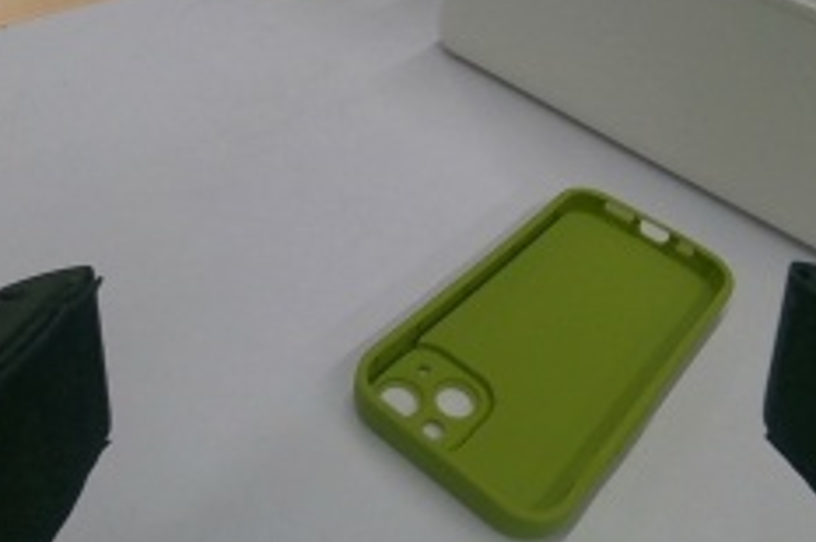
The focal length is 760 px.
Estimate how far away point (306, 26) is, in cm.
41.5
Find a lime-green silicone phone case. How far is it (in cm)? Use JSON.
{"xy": [513, 386], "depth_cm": 24.7}
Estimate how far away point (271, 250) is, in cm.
28.4
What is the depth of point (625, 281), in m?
0.29
